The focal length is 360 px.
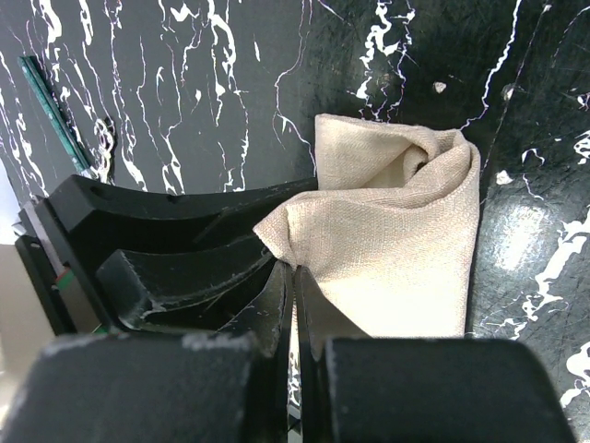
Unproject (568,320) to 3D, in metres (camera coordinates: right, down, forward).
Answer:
(0.126, 0.045, 0.167)

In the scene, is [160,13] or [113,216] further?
[160,13]

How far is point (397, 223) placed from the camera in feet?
0.44

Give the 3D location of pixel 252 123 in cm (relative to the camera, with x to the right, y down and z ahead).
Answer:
(-2.9, -6.3, 22.4)

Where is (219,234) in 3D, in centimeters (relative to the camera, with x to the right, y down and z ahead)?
(-3.5, 0.4, 16.1)

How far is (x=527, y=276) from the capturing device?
16.9cm

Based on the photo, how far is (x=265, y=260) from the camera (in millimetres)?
144

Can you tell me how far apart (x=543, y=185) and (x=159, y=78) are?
0.24m

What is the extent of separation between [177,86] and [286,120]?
0.09 m

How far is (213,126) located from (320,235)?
14.2 cm

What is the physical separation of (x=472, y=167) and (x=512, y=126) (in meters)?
0.03

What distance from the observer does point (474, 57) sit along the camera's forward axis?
14.5cm

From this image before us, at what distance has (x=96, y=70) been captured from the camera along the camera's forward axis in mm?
292

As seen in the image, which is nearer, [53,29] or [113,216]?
[113,216]

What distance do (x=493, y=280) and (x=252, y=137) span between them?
160 mm

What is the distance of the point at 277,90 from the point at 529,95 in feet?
0.41

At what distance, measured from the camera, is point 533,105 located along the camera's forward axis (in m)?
0.14

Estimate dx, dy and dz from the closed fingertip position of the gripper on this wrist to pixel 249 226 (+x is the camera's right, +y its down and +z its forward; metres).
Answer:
(-0.022, -0.019, 0.023)

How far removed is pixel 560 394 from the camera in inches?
7.26

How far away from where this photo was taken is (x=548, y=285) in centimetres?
16.6

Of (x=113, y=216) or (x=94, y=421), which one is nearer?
(x=94, y=421)

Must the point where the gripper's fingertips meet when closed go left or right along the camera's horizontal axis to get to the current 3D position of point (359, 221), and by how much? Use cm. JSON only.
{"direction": "right", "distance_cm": 2.5}

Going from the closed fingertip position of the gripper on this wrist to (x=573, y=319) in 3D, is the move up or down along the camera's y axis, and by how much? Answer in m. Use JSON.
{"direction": "down", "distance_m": 0.024}

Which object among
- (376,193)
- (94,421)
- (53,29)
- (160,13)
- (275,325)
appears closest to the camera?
(94,421)

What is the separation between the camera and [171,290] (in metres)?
0.11

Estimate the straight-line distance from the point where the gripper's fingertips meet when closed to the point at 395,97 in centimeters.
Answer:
9.5

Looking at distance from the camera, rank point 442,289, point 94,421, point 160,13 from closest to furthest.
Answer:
1. point 94,421
2. point 442,289
3. point 160,13
